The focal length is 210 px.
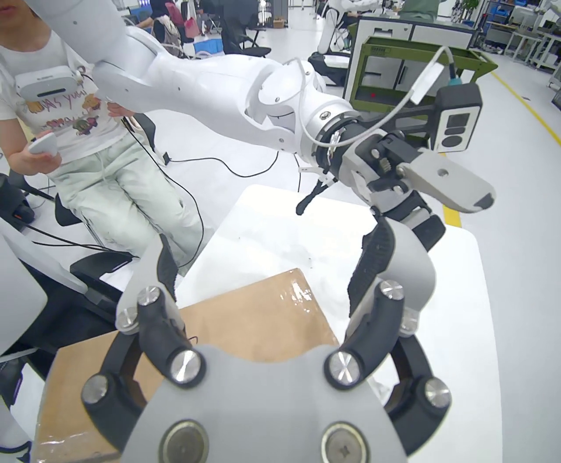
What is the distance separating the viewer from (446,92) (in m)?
0.173

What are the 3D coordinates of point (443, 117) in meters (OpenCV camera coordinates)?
(0.165, -0.103, 0.180)

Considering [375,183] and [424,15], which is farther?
[424,15]

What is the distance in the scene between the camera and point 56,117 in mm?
667

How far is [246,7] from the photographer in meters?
3.094

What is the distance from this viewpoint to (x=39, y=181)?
1434 mm

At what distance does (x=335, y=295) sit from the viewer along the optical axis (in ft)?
1.286

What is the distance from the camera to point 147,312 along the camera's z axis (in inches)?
2.85

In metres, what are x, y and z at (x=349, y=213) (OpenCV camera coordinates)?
(0.198, -0.031, 0.514)

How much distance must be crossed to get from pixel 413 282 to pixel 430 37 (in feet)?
6.208

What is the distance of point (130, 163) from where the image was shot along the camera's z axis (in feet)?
2.548

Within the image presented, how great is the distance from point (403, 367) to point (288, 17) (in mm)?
6140

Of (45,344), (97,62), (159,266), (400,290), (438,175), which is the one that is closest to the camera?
(400,290)

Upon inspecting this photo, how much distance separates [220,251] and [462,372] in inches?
19.66

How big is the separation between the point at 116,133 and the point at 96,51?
2.096 feet

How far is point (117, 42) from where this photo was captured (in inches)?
10.59

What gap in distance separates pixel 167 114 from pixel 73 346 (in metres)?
2.762

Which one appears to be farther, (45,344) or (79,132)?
(79,132)

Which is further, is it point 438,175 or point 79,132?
point 79,132

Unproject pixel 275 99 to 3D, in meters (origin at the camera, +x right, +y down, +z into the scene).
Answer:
(0.007, -0.150, 0.241)

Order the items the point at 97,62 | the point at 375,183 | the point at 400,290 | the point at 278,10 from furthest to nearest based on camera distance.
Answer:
1. the point at 278,10
2. the point at 97,62
3. the point at 375,183
4. the point at 400,290

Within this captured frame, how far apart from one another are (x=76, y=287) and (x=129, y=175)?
1.373 feet

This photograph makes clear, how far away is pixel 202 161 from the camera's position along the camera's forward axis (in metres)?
1.719
